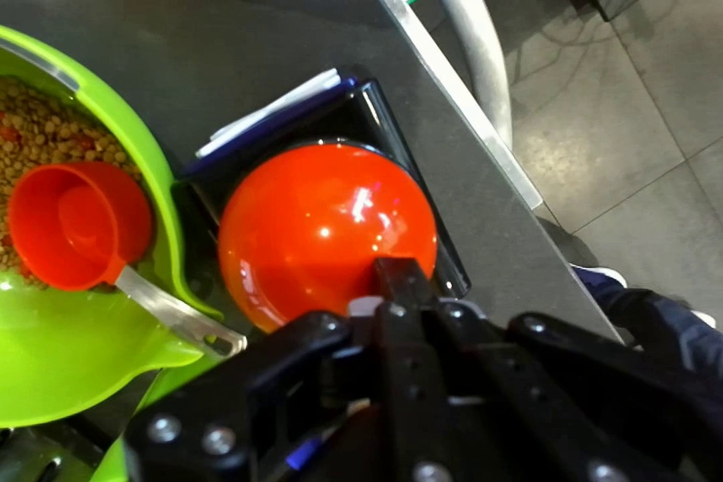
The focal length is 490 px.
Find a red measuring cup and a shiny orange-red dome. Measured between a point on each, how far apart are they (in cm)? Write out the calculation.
Red measuring cup: pixel (82, 224), depth ≈ 27.8 cm
Shiny orange-red dome: pixel (316, 220), depth ≈ 16.8 cm
Difference across the image ≈ 13.1 cm
Depth difference = 27.8 − 16.8 = 11.0 cm
Total distance = √(difference across the image² + depth difference²) = √(13.1² + 11.0²) = 17.1 cm
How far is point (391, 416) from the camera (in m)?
0.08
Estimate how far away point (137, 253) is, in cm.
26.3
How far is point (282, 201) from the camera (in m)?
0.17
